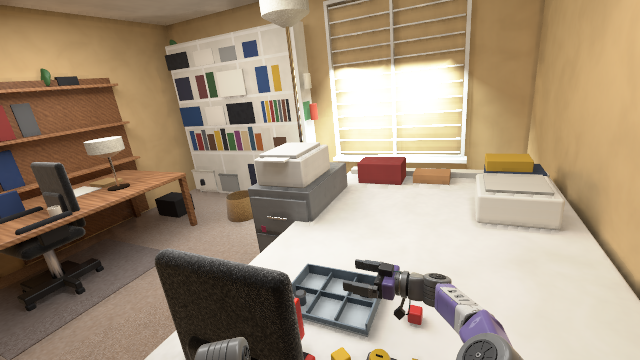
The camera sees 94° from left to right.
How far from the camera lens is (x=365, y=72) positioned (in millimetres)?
3719

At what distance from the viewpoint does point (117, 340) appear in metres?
2.165

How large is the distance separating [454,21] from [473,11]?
0.613 feet

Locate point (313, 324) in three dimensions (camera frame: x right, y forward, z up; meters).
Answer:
(-0.025, 1.152, -0.556)

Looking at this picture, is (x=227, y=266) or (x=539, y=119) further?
(x=539, y=119)

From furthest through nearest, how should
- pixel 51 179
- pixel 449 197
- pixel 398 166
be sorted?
1. pixel 51 179
2. pixel 398 166
3. pixel 449 197

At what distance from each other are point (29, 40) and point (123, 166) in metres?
1.695

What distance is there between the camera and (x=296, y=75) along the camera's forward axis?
3.751 metres

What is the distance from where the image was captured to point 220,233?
3.619 metres

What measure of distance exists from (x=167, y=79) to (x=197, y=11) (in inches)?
49.25

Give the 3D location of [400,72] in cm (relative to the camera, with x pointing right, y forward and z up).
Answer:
(95.5, 355.0, 127.5)

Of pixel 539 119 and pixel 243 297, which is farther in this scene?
pixel 539 119

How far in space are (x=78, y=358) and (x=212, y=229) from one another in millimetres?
1829

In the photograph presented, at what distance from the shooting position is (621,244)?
4.241 ft

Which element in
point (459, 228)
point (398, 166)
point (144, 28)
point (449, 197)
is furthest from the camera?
point (144, 28)

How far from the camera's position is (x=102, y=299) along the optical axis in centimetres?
261.8

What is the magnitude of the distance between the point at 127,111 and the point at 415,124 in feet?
13.085

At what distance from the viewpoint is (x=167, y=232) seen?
12.472 feet

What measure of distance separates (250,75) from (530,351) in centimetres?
398.2

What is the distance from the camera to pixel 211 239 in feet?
11.470

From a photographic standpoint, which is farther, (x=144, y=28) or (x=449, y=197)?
(x=144, y=28)

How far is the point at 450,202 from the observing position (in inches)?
80.81

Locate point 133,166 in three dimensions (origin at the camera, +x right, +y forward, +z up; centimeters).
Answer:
(-272.3, 436.8, 19.7)
